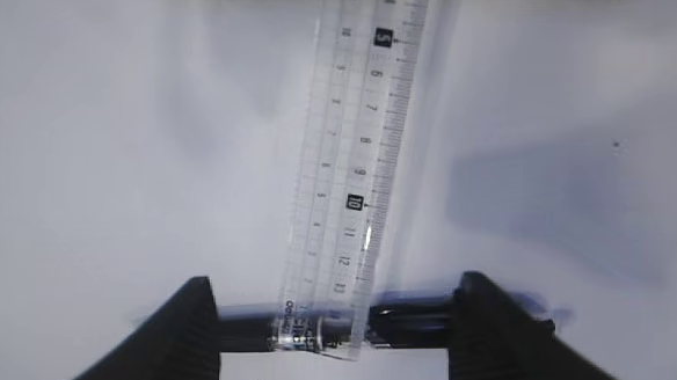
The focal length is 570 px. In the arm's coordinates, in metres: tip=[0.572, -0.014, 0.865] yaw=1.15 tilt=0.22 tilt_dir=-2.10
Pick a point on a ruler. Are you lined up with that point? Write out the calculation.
Ruler: at (358, 147)
Going straight down, the gripper lands at: (369, 175)
Offset right in the image ≈ -0.004 m
Offset up in the image ≈ 0.008 m
Image right, in the arm's axes = (cos(yaw), sin(yaw)) = (cos(1.15), sin(1.15)) = (0.408, 0.913)
Image up, in the arm's axes = (-sin(yaw), cos(yaw)) = (-0.913, 0.408)
Move = offset right × image right + offset up × image up = -0.004 × (0.408, 0.913) + 0.008 × (-0.913, 0.408) = (-0.009, 0.000) m
New position = tip + move = (0.572, -0.014) + (-0.009, 0.000) = (0.563, -0.014) m
Length of the move = √((-0.009)² + 0.000²) = 0.009 m
Lined up (within 0.02 m)? 0.009 < 0.02, so yes
